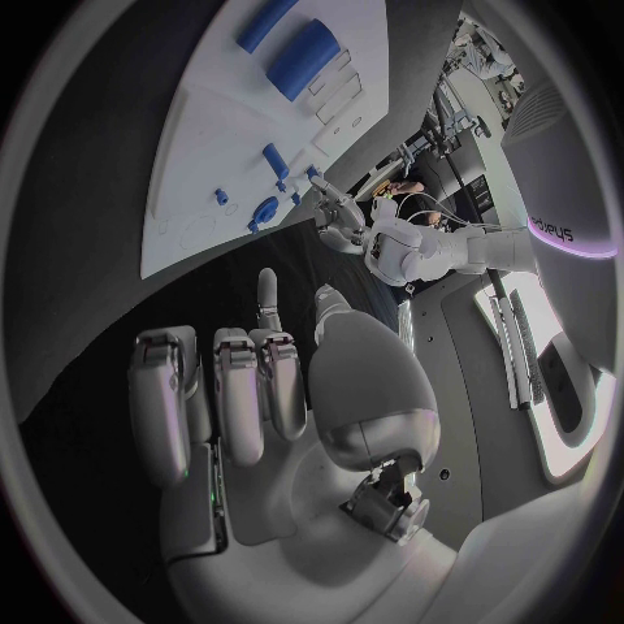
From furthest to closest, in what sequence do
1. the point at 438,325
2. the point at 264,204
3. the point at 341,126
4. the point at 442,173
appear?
1. the point at 438,325
2. the point at 442,173
3. the point at 264,204
4. the point at 341,126

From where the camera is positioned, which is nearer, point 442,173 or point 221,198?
point 221,198

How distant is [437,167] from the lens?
3.639 ft

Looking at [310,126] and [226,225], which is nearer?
[310,126]

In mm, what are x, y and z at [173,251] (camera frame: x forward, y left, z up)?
(202, 189, 69)

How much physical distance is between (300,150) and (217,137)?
0.154 metres

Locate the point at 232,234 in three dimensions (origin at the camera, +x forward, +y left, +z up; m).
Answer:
(0.308, 0.144, 0.119)

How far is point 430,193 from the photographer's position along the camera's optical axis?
1258 millimetres

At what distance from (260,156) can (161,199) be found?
0.121 metres

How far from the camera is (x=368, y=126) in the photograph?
278 mm

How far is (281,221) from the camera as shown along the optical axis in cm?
46.7

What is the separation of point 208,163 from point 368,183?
5.850 ft

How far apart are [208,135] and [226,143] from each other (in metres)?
0.024

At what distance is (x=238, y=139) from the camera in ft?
0.437

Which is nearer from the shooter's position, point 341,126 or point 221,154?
point 221,154

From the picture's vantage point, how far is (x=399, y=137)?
47.0 centimetres

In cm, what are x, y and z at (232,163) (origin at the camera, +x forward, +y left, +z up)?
(15.4, 8.1, 12.8)

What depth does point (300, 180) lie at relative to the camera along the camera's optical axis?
325mm

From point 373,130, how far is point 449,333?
298.2cm

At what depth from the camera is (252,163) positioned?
17.9 centimetres

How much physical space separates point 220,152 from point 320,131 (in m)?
0.162

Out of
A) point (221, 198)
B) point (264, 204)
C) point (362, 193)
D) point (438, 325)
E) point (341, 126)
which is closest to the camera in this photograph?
point (221, 198)

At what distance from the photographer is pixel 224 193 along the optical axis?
170 millimetres
